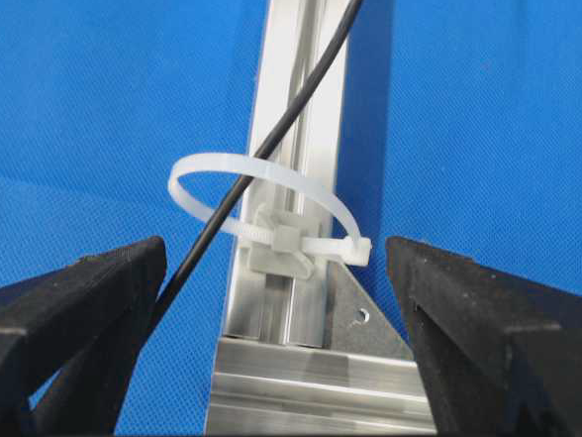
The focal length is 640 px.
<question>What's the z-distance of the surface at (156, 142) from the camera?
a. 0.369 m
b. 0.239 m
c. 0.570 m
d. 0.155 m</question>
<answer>b. 0.239 m</answer>
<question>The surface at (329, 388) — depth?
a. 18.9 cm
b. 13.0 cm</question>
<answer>a. 18.9 cm</answer>
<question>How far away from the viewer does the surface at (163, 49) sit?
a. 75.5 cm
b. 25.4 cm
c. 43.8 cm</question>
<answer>b. 25.4 cm</answer>
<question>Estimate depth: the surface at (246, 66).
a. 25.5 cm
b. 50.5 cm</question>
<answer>a. 25.5 cm</answer>
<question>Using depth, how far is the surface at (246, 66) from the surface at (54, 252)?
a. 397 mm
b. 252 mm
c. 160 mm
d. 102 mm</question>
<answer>d. 102 mm</answer>
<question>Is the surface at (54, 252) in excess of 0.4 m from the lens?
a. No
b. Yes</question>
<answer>a. No</answer>
